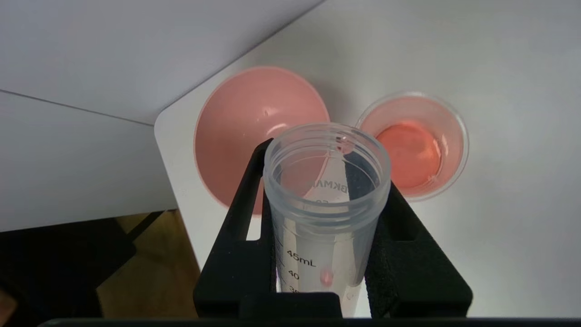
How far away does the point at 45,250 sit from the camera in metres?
0.709

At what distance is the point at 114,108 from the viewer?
0.370m

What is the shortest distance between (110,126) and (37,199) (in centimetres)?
23.2

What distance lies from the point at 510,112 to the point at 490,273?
157 mm

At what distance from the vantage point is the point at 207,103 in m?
0.310

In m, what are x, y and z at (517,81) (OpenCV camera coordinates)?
(0.222, -0.077, 0.281)

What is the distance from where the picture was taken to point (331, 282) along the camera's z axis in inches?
3.50

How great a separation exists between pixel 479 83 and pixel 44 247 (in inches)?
36.79

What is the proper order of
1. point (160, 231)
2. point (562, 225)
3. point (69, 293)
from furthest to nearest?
point (160, 231) > point (69, 293) > point (562, 225)

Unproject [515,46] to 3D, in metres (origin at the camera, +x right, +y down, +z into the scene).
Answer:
(0.222, -0.112, 0.282)

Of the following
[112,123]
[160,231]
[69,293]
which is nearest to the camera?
[112,123]

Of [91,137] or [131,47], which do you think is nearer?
[131,47]

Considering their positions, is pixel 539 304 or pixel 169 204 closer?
pixel 539 304

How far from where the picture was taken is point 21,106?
30.1 centimetres

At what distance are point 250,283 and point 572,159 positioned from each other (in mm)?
332

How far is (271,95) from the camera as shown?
1.080ft

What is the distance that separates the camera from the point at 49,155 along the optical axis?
39.7 centimetres

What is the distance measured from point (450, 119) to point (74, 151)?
0.470 metres

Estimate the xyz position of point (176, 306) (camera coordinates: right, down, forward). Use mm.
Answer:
(-478, 625, 1250)

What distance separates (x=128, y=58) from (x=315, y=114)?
20.4cm

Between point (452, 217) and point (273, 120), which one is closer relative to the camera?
point (452, 217)

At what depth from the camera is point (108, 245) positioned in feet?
2.871

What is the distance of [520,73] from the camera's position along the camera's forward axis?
0.919 feet
